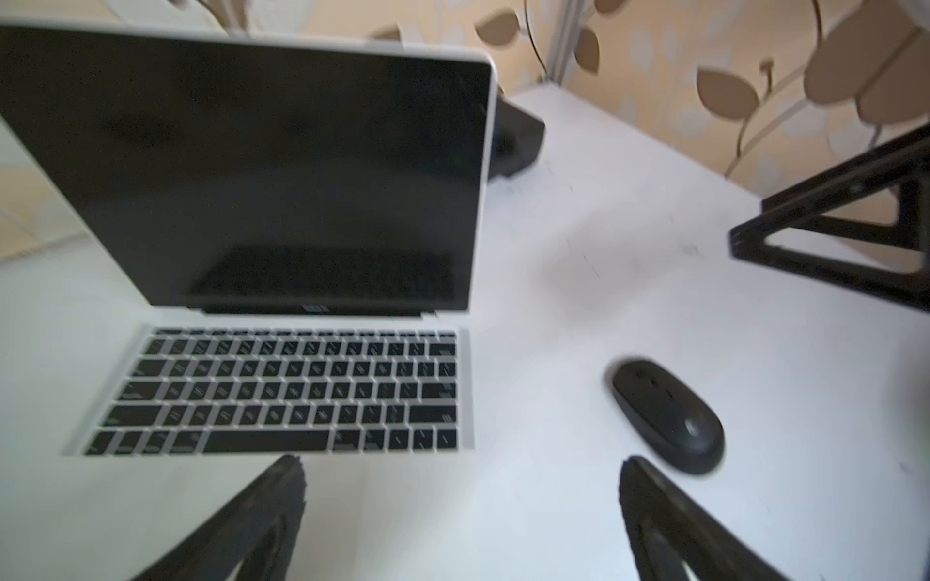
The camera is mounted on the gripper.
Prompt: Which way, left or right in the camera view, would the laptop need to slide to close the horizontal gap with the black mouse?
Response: right

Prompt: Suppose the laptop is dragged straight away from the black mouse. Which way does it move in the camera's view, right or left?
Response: left

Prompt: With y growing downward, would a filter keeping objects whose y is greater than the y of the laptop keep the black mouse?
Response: yes

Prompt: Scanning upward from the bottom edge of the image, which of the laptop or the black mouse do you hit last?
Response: the laptop

